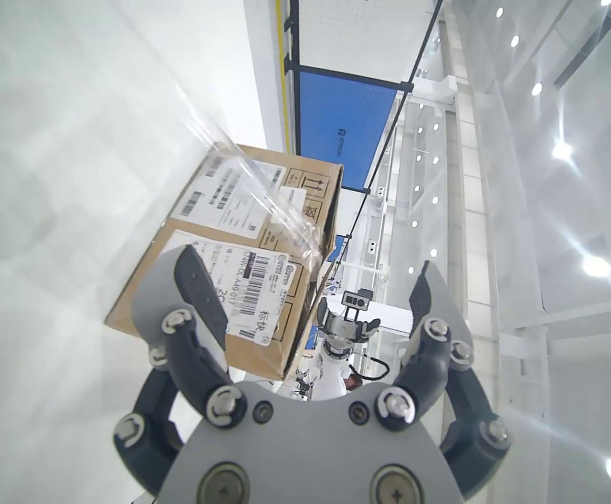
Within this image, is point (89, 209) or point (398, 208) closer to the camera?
point (89, 209)

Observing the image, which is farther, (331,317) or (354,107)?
(354,107)

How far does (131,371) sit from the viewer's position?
9.38 inches

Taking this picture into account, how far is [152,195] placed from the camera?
0.214 meters

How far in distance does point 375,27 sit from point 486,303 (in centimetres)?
612.4

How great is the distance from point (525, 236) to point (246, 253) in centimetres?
677.5

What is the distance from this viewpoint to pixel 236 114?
31.8 centimetres

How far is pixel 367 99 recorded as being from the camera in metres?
2.169

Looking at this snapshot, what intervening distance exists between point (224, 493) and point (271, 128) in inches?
95.43

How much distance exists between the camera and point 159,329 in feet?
0.257

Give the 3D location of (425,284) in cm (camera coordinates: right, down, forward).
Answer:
(5.3, 1.5, 10.5)

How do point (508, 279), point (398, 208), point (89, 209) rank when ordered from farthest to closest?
point (398, 208), point (508, 279), point (89, 209)

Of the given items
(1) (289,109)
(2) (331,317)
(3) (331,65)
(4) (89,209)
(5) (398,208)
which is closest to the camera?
(4) (89,209)

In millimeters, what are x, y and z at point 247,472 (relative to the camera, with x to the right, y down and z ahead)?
(-15, 50, 49)

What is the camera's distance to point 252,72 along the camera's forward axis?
0.326 metres

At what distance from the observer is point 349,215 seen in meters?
3.883

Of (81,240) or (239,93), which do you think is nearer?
(81,240)

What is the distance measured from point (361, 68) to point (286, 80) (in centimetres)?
70.4

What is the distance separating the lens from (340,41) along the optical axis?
1.793 metres

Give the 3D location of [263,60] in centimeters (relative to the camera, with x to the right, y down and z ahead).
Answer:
(-35.8, -141.9, 162.6)

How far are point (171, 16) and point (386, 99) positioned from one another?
8.052ft

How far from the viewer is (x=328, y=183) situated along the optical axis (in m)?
0.260

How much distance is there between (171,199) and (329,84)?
2.439 meters
